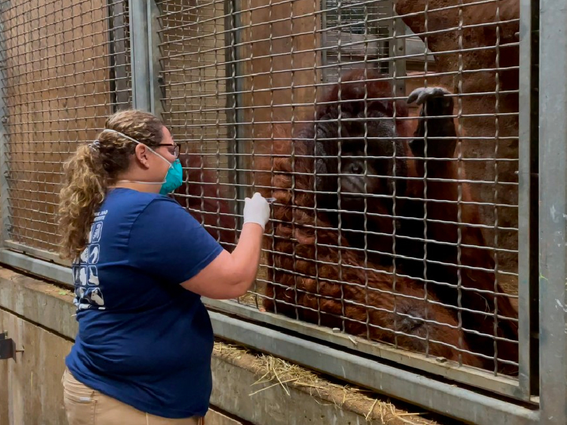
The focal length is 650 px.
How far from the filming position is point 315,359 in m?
2.33

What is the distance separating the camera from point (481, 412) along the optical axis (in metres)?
1.79

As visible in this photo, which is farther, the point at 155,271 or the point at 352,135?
the point at 352,135

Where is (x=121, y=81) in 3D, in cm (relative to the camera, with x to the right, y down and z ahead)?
(-91, -73, 359)

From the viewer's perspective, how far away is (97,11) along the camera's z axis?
158 inches

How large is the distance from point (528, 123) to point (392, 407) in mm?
983

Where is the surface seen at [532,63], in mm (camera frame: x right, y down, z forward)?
(630, -377, 1647)

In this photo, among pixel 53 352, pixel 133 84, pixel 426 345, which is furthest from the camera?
pixel 53 352

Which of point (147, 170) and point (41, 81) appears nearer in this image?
point (147, 170)

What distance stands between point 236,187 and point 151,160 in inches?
24.8

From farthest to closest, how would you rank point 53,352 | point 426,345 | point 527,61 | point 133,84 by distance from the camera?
1. point 53,352
2. point 133,84
3. point 426,345
4. point 527,61

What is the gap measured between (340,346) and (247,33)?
7.39 feet

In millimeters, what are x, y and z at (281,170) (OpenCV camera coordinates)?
(-9, -167, 2583)

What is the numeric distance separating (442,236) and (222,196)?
1.33m

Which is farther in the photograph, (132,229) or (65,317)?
(65,317)

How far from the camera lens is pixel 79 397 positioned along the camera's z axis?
204 centimetres

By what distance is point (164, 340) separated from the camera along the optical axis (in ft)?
6.54

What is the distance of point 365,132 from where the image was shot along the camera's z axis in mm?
2086

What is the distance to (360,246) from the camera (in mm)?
3041

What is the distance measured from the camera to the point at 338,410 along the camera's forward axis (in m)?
2.20

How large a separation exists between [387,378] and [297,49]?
7.82 feet

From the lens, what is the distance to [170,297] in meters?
2.02

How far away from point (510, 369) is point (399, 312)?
0.64 meters
